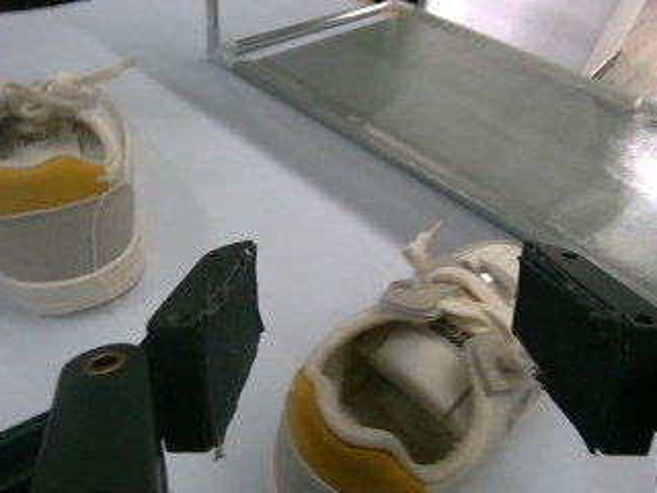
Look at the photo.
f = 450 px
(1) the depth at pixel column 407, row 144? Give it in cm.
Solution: Around 32.0 centimetres
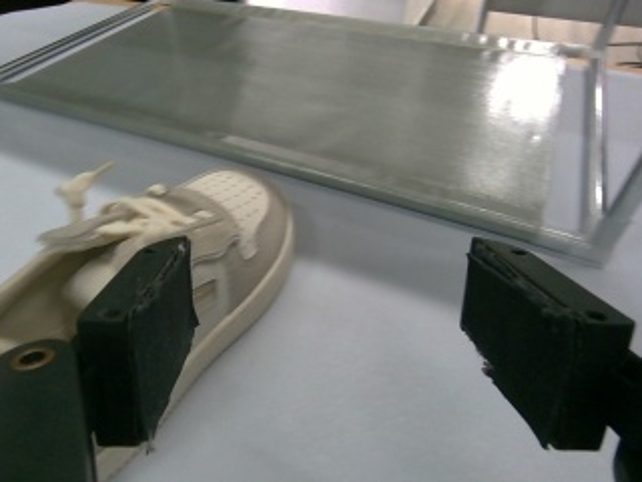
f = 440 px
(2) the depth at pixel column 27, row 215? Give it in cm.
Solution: Around 24.8 centimetres
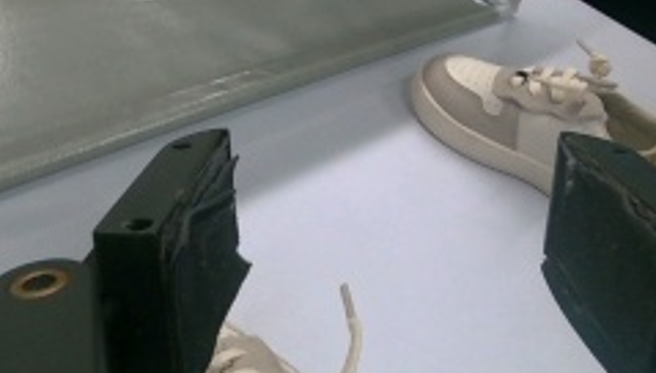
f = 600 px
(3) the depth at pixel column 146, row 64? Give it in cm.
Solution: Around 33.9 centimetres
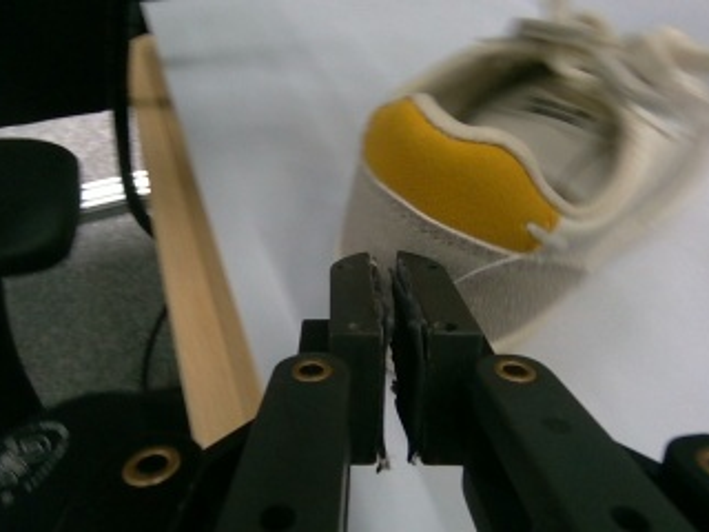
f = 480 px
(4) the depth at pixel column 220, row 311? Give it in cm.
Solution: Around 15.1 centimetres
